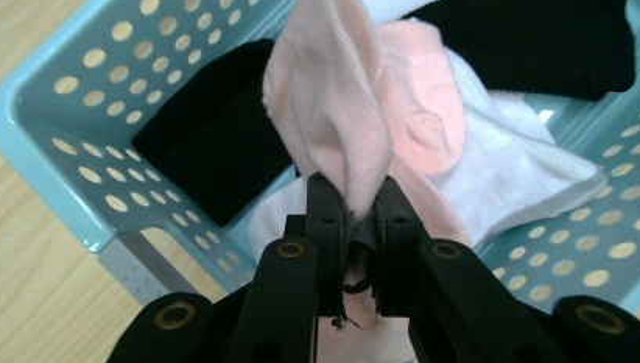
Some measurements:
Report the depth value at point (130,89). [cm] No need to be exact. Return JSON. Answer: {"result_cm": 16}
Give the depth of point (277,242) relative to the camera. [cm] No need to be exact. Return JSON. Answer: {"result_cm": 8}
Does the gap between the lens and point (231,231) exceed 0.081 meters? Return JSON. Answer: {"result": true}
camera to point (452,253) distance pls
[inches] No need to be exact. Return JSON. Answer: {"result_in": 3}
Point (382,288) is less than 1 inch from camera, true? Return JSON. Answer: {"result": false}
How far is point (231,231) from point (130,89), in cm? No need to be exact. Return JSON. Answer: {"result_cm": 9}
